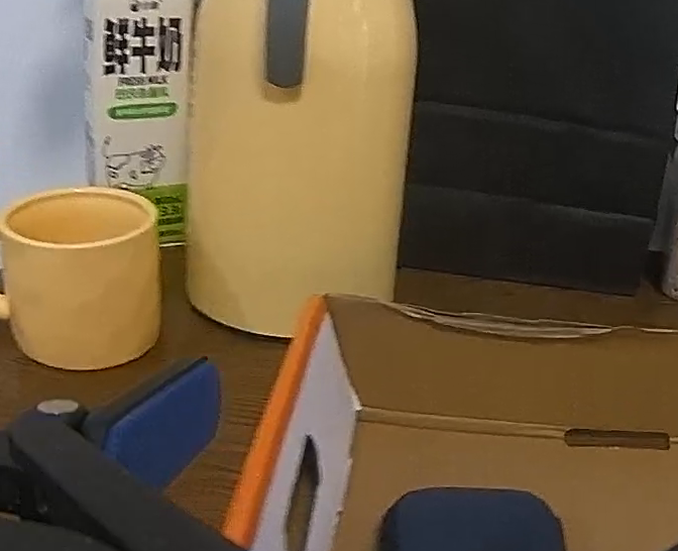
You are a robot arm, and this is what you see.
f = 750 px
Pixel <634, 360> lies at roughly 0.36m from the camera.
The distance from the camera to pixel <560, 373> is 0.37m.
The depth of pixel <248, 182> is 0.43m.
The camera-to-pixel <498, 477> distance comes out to 0.35m.
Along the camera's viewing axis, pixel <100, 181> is 0.53m out.
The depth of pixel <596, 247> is 0.54m.
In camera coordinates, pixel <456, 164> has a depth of 0.55m.
